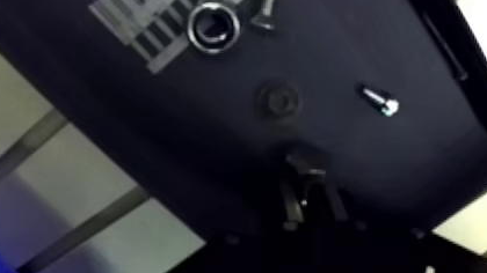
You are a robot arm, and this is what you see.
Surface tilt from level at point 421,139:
3°
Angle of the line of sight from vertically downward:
27°
